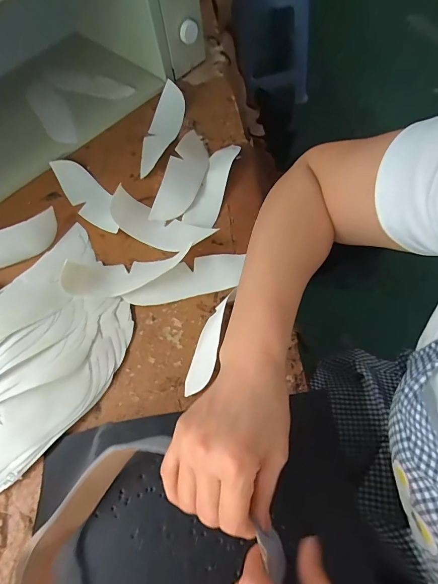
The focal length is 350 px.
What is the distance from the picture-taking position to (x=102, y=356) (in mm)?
419

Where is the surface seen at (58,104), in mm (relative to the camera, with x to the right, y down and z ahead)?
(-290, -337, 627)

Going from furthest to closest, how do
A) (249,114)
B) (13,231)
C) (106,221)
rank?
(249,114) → (106,221) → (13,231)

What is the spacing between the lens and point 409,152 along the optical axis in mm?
253

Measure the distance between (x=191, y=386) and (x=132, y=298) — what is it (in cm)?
14.3

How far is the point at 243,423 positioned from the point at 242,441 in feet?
0.040

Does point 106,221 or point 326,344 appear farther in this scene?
point 326,344

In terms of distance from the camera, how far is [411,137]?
0.849 ft

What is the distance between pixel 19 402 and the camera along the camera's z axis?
14.98 inches

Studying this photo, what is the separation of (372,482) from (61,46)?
0.940 meters

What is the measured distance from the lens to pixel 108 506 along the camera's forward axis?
34.6cm

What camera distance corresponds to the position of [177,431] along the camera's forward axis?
0.261 metres

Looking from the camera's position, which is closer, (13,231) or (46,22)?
(13,231)

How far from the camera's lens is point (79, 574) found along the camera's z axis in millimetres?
322

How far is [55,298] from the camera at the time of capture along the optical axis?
0.445 metres

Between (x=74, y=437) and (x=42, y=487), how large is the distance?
0.188 feet

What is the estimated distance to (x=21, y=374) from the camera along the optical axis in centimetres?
38.5

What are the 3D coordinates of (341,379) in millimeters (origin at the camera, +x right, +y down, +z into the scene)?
(178, 128, 507)

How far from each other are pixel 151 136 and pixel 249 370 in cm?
49.0

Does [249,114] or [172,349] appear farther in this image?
[249,114]

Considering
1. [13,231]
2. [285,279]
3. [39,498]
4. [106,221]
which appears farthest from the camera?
[106,221]

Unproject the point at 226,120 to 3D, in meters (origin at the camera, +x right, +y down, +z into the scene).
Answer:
(0.013, -0.299, 0.604)

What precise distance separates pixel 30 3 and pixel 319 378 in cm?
85.3
